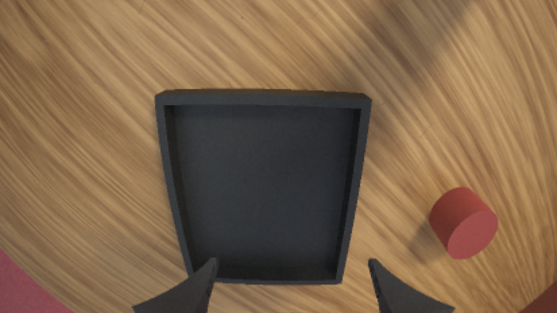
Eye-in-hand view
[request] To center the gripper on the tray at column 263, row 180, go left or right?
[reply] left
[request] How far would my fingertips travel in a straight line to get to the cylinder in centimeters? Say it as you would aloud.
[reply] fifteen centimetres
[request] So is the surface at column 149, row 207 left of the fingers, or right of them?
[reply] left
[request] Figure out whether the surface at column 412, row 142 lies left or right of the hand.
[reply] right
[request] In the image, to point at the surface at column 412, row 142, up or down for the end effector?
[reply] up
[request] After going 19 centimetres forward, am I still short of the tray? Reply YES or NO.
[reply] NO
